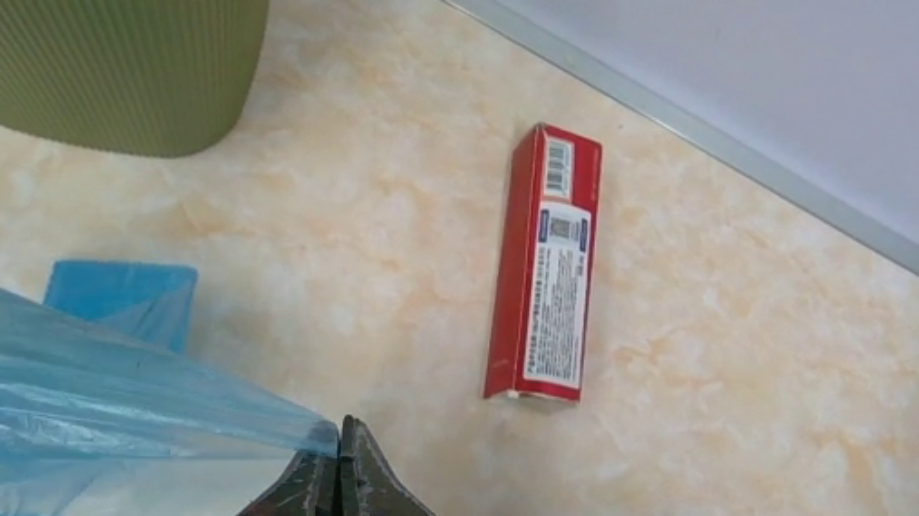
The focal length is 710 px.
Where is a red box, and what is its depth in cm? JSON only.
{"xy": [553, 192], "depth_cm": 46.2}
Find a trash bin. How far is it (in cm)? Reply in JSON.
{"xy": [98, 24], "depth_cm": 33.2}
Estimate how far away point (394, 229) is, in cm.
49.2
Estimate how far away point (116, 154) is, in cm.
48.0
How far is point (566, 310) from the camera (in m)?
0.438
